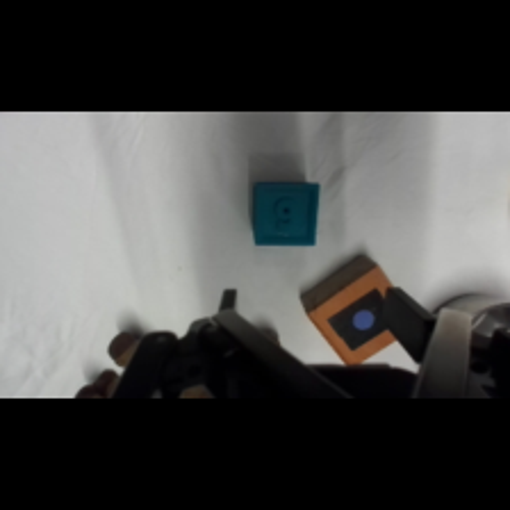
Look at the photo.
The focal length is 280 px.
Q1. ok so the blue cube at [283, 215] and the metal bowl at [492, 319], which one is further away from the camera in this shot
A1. Farther: the metal bowl

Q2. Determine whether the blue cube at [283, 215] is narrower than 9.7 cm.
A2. Yes.

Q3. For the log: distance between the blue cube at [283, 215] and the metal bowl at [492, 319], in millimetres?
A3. Somewhere around 286 mm.

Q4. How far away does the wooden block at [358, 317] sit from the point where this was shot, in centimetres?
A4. Estimated at 28.6 cm.

